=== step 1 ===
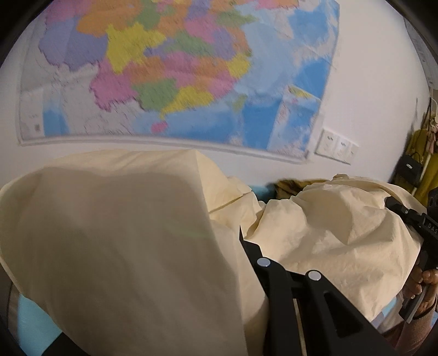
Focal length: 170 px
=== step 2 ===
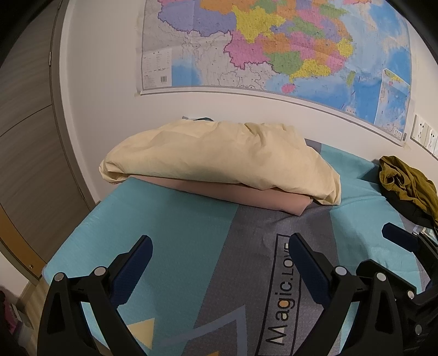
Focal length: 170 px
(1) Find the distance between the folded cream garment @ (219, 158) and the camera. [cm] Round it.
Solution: ~26 cm
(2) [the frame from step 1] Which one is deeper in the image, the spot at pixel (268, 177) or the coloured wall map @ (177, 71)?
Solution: the spot at pixel (268, 177)
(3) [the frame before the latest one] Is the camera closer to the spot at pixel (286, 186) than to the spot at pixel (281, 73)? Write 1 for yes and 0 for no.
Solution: 0
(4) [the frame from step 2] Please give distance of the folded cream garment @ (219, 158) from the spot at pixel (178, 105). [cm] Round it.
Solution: ~35 cm
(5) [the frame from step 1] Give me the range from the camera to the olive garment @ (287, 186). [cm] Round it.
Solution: ~44 cm
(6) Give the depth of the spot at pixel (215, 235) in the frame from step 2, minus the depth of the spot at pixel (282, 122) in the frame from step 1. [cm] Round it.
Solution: -16 cm
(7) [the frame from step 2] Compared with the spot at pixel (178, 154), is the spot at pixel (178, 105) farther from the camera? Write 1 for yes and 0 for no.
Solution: 1
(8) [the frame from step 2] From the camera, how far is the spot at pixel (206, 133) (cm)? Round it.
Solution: ~34 cm
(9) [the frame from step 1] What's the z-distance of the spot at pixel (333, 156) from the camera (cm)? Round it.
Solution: ~48 cm
